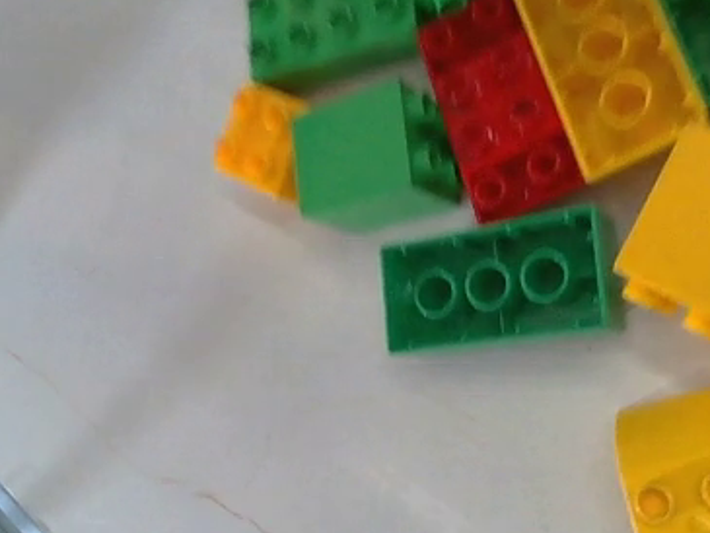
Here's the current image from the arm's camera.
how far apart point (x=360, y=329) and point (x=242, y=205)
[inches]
It comes to 2.7 inches.
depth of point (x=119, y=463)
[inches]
Approximately 12.1 inches.
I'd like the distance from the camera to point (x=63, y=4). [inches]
Roughly 14.1 inches.
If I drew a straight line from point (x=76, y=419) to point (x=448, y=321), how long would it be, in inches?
7.3 inches
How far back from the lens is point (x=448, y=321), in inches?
Approximately 8.4 inches.
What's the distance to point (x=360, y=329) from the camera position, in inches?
Around 9.9 inches.
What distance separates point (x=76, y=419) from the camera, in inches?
12.7 inches or so.
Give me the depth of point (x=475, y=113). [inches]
That's 8.5 inches.
